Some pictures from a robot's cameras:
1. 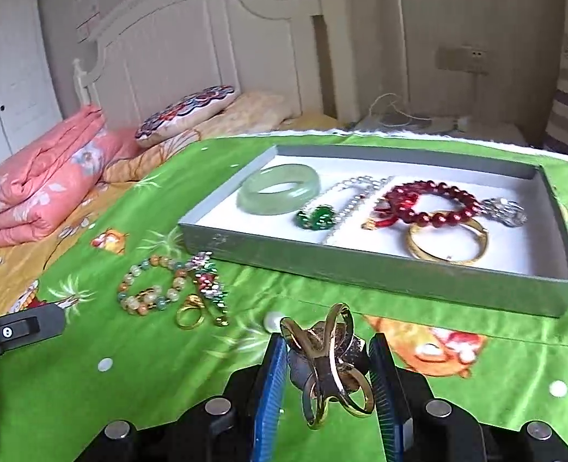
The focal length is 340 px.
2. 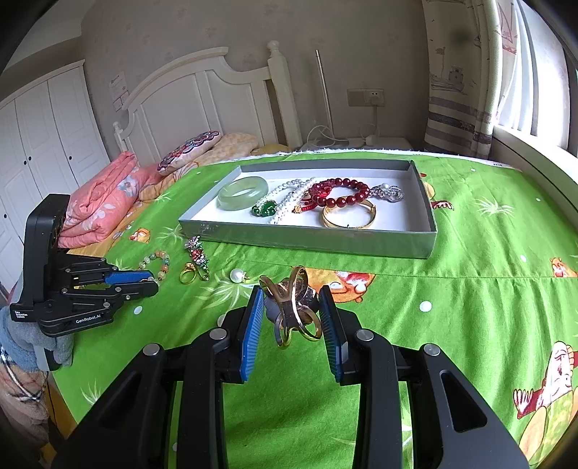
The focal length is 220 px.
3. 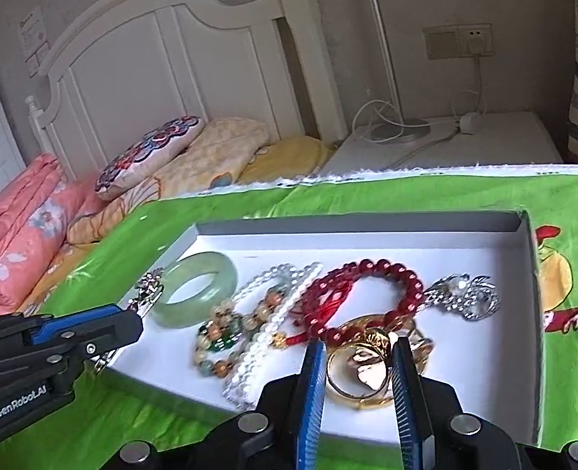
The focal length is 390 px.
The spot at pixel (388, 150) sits eighty-three centimetres from the camera.
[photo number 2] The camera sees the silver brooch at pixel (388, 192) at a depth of twenty-six centimetres.
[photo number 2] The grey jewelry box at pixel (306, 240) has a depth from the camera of twenty-one centimetres.
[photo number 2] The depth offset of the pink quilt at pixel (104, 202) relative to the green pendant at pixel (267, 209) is fifty centimetres.
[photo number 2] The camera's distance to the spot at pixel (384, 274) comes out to eighteen centimetres.
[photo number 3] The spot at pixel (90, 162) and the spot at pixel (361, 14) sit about one hundred thirty-one centimetres from each other.
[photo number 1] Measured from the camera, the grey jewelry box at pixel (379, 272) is twenty centimetres away.
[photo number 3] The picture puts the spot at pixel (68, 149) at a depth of one hundred fifty-nine centimetres.
